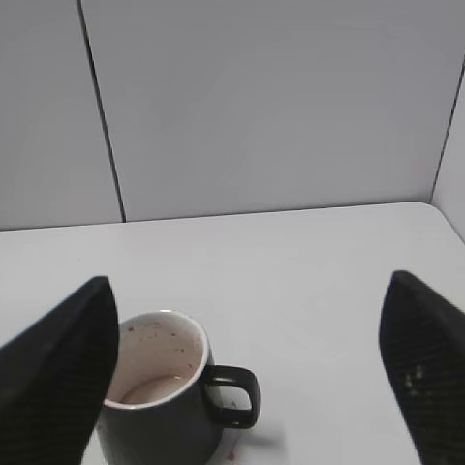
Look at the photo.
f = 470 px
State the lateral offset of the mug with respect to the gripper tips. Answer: 5.1cm to the left.
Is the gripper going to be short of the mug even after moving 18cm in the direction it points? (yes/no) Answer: no
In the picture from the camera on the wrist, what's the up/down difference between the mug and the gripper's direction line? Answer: The mug is 15.3cm down.
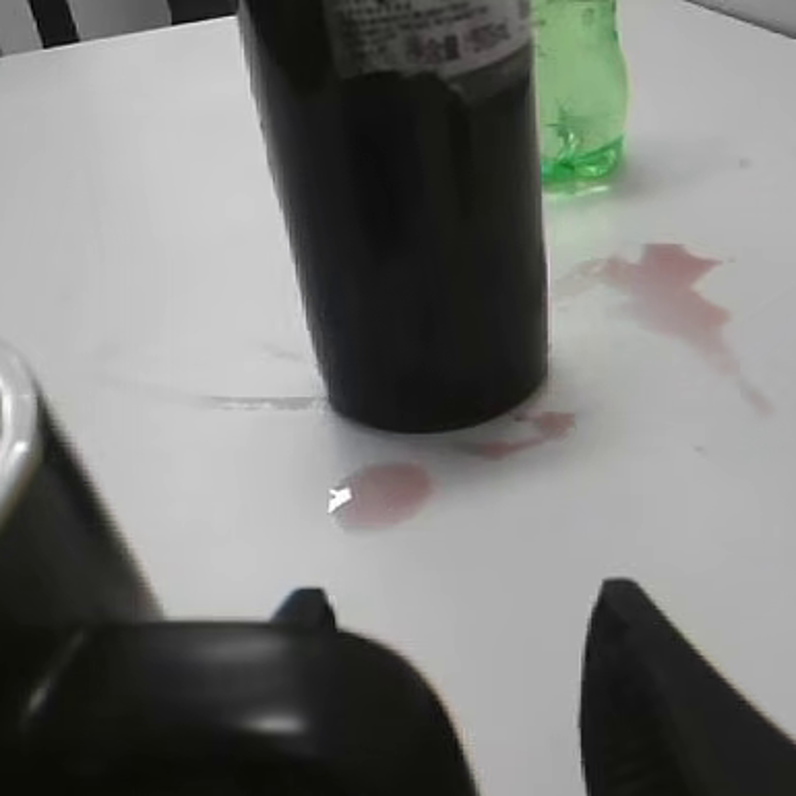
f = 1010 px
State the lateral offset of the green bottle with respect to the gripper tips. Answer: 4.3cm to the right.
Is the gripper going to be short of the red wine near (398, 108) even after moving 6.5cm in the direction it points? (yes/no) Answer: yes
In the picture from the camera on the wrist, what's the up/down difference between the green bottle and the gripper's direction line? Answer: The green bottle is 4.7cm up.
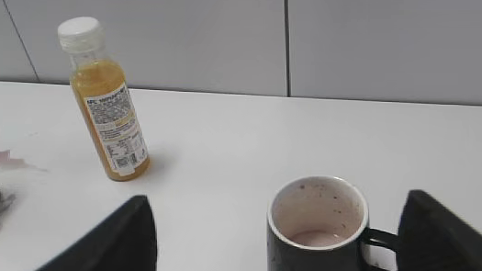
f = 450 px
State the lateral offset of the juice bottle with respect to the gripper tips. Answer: 17.3cm to the left.
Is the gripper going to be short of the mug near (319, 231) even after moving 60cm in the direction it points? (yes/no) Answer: no
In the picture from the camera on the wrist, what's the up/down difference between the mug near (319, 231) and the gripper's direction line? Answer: The mug near (319, 231) is 18.7cm down.
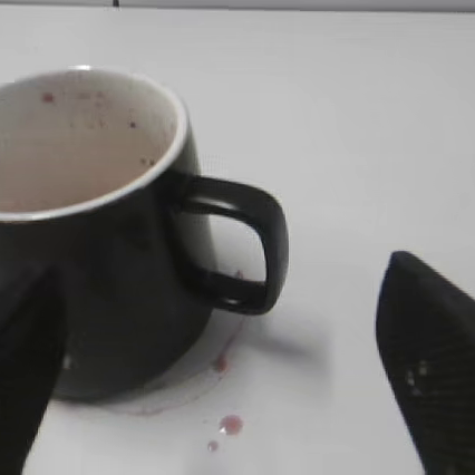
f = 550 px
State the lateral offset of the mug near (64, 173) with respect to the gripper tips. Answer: 6.2cm to the left.
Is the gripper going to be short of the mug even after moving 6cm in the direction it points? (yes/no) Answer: yes
